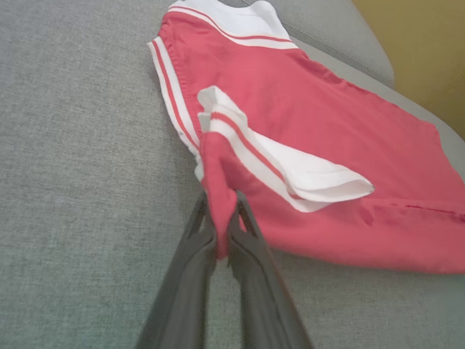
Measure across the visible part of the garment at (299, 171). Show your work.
Real span ≈ 28.6 cm
Opposite edges: (154, 63), (436, 273)
Span in pixels = √((436 - 154)² + (273 - 63)²) = 352 px
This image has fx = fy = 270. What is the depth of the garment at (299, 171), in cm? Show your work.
Distance = focal length × real span / span in pixels = 270 × 28.6 / 352 = 21.9 cm
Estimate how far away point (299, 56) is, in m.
0.299
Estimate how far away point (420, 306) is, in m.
0.215
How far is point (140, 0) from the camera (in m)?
0.245
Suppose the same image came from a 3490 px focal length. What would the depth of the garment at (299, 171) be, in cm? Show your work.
Distance = focal length × real span / span in pixels = 3490 × 28.6 / 352 = 283.6 cm
